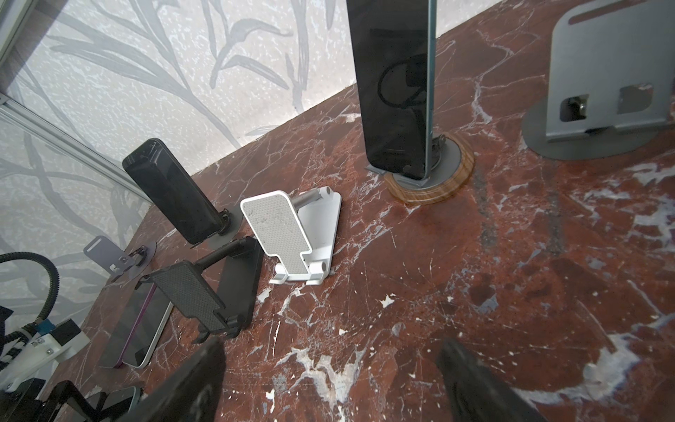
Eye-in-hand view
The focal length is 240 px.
**Horizontal direction for moving the phone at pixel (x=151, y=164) to the white stand at pixel (x=294, y=226)? (left/right)**
right

**If we drive the gripper forward 0.08 m, do the fingertips go past the point where they'd be even with the white stand at pixel (x=294, y=226)? Reply YES or NO.**
NO

**Toward which side of the picture must the round-based stand at pixel (x=451, y=173) be pushed to come into line with the gripper?**
left

**can you tell me if the grey stand at pixel (x=603, y=110) is down or up from the white stand at pixel (x=294, y=226) in the picture?**
up

**What horizontal direction, left or right, takes the grey stand at pixel (x=603, y=110) to the white stand at pixel (x=294, y=226) in this picture?**
left

**Tell me whether the phone has to head closer to the camera or farther from the camera to reach the grey stand at pixel (x=603, y=110).**
closer

